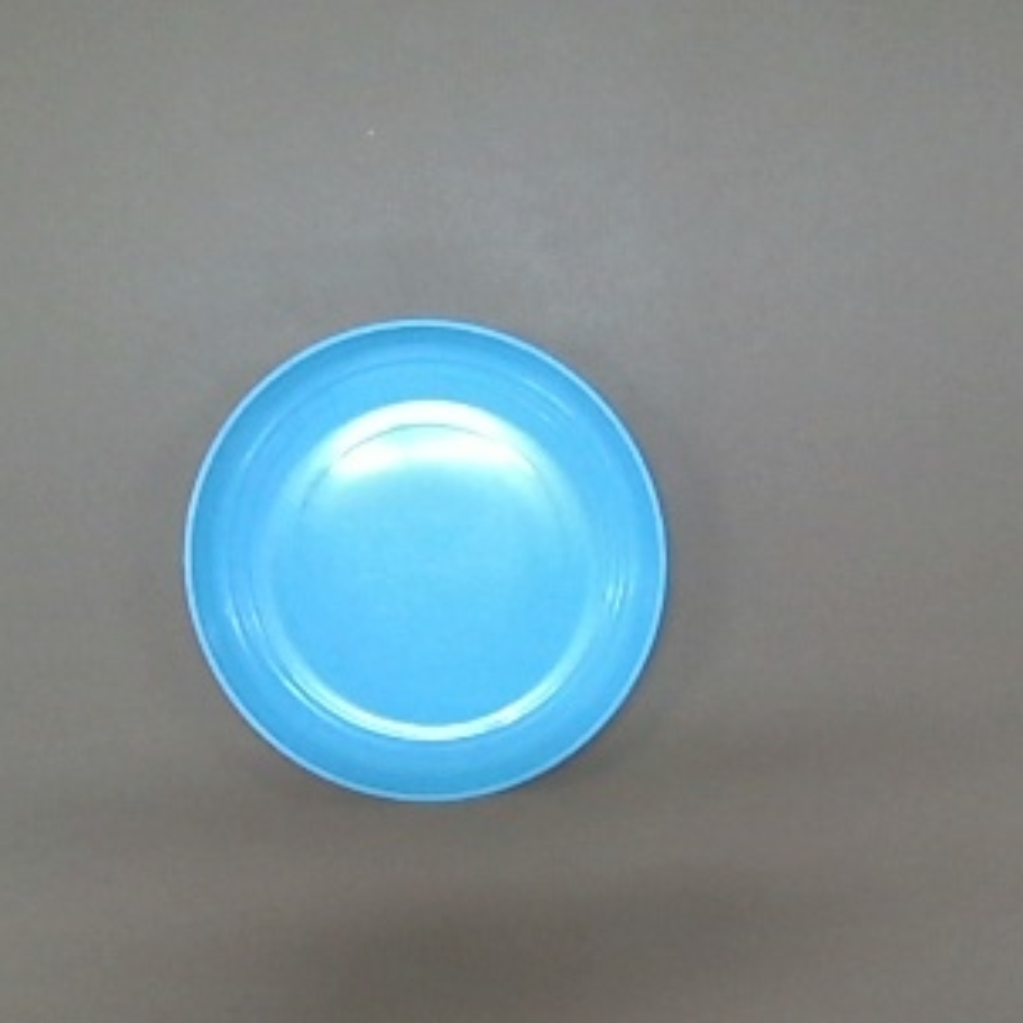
the blue plate at pixel (429, 519) real width: 0.197 meters.
camera range to the blue plate at pixel (429, 519): 0.552 meters.
